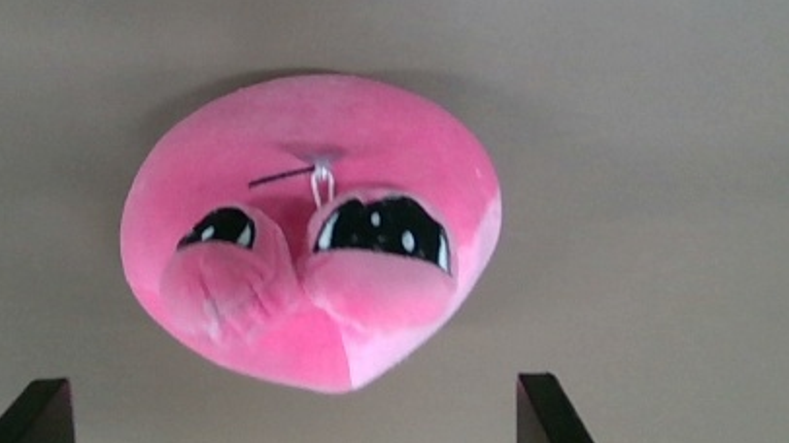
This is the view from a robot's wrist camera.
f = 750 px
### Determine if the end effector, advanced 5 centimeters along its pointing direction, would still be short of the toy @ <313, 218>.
yes

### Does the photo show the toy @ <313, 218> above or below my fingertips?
above

